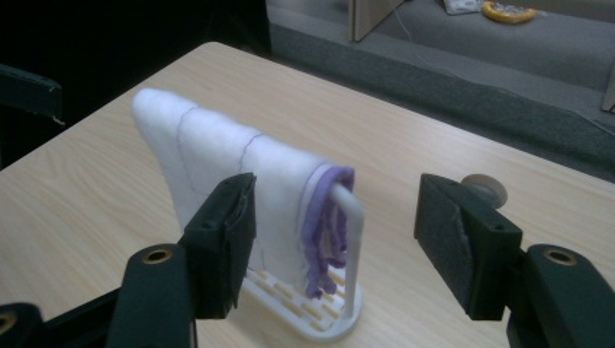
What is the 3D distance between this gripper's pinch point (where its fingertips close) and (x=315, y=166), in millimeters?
28

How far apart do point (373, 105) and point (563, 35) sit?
179.0 cm

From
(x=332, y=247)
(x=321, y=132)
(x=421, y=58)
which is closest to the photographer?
(x=332, y=247)

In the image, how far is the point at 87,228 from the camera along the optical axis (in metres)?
0.367

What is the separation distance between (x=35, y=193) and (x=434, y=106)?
1.348 meters

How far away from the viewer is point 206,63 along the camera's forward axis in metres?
0.566

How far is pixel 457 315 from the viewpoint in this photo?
0.904ft

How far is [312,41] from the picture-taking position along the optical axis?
5.783ft

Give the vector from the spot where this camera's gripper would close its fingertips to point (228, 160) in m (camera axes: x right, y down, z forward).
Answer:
(-0.047, -0.013, 0.039)

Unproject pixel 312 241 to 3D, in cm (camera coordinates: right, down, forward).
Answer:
(0.3, 3.3, 15.5)

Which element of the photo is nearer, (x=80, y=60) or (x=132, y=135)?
(x=132, y=135)

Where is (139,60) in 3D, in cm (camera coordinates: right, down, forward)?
(-62.9, -42.9, 118.0)

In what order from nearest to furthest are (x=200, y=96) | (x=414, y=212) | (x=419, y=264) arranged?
1. (x=419, y=264)
2. (x=414, y=212)
3. (x=200, y=96)

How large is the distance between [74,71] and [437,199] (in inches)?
49.13

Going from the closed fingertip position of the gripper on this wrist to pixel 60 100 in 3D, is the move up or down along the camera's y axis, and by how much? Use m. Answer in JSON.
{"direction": "up", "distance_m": 0.055}

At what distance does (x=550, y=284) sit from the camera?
2.24 inches

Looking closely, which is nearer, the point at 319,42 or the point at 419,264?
the point at 419,264

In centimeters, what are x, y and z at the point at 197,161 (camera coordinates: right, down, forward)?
(-5.8, -0.7, 16.8)

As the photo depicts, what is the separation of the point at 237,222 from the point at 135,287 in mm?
26

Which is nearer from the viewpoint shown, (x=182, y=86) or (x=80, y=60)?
(x=182, y=86)

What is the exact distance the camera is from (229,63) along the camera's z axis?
1.837ft

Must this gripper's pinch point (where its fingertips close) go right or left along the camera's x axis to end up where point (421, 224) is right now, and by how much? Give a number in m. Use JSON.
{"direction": "right", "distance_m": 0.028}

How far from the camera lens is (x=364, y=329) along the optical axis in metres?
0.275

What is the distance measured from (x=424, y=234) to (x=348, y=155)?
307 millimetres

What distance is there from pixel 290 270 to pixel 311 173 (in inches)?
3.72

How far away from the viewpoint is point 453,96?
1.383 meters

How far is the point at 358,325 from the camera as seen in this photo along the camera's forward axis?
0.278 m
